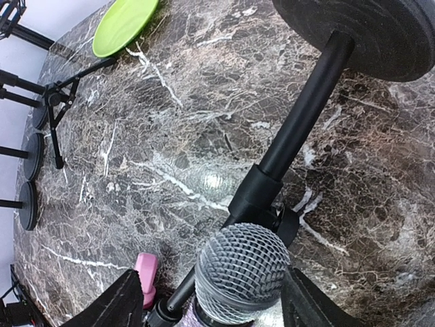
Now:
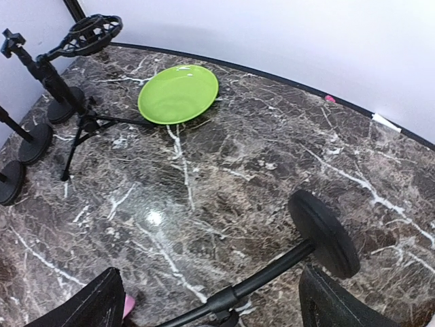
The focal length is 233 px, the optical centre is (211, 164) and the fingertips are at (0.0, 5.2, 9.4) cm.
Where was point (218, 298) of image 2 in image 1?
[243, 195]
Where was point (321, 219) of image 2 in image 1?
out of view
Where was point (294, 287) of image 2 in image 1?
[364, 136]
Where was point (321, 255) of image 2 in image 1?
[370, 58]
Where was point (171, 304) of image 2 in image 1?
[202, 242]
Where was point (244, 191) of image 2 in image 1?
[231, 50]
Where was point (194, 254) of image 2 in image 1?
[203, 157]
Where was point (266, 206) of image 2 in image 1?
[266, 51]
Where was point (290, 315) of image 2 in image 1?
[379, 184]
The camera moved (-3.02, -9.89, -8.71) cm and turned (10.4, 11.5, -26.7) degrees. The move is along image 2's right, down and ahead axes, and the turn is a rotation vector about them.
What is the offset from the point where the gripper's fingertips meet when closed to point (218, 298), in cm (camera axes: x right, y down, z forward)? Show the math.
Same point in image 1: (243, 195)
Lens distortion: too large to triangulate
Depth ≈ 21.3 cm
Right of the camera ≈ 0.7 cm
Down from the camera ≈ 13.8 cm
Offset = (right, down, depth) - fingertips = (0.7, 13.8, 21.3) - (0.0, 5.2, 9.4) = (0.7, 8.6, 11.9) cm
Would closing now pinch that exact spot? no
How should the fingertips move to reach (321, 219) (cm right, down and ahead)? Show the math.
Same point in image 1: out of view, so can't triangulate
Depth ≈ 18.2 cm
Right of the camera ≈ 9.5 cm
Down from the camera ≈ 4.8 cm
Offset = (right, down, depth) - fingertips = (9.5, 4.8, 18.2) - (0.0, 5.2, 9.4) = (9.5, -0.4, 8.8) cm
Would closing now pinch that exact spot? no
